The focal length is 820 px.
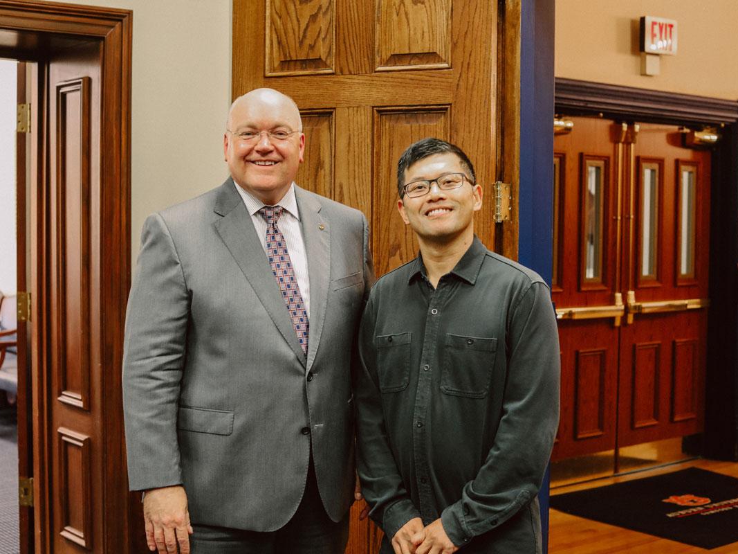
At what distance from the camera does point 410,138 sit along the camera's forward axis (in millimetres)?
2459

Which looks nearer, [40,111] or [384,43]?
[384,43]

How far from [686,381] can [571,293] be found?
1.18 meters

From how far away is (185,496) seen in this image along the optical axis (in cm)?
181

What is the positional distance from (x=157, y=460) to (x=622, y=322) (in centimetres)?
379

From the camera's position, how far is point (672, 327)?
522 cm

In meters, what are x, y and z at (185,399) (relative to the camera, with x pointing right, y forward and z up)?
(-0.41, 1.83, -0.27)

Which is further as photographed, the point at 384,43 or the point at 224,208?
the point at 384,43

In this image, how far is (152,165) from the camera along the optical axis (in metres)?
2.77

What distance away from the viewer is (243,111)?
185 centimetres

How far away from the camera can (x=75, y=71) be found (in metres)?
2.82

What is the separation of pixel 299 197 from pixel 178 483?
717 millimetres

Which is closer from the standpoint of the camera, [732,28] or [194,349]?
[194,349]

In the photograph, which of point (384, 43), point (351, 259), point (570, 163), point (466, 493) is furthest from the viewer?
point (570, 163)

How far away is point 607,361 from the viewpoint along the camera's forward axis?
4.90 meters

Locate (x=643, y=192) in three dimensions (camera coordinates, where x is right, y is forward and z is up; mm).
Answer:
(1692, 5075, 522)

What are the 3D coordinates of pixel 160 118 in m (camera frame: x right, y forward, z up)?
(-0.70, 2.77, 0.53)

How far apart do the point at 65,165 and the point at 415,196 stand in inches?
67.7

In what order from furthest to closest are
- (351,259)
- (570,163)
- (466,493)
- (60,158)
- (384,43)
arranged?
1. (570,163)
2. (60,158)
3. (384,43)
4. (351,259)
5. (466,493)

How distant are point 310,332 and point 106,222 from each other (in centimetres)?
116

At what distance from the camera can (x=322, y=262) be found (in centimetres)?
193

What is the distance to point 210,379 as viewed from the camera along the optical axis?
5.95 feet

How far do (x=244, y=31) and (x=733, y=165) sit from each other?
12.1 feet
